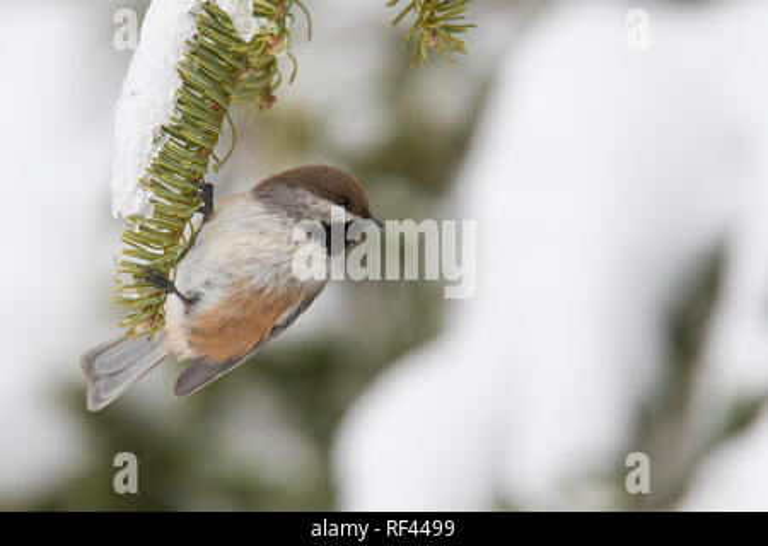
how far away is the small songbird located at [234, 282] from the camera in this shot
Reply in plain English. The z-distance from the camera to the small songbird located at [234, 282] is 37.7 cm.
